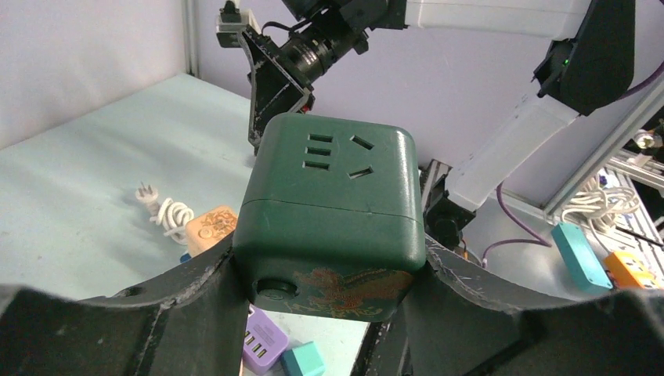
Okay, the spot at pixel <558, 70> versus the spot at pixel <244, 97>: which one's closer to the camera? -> The spot at pixel <558, 70> sits closer.
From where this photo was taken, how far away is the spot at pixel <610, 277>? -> 65.7 cm or so.
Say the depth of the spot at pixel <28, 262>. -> Depth: 45.7 cm.
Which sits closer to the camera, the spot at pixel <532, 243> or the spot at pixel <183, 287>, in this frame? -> Closer: the spot at pixel <183, 287>
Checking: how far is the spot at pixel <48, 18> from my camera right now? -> Somewhere near 58.3 cm.
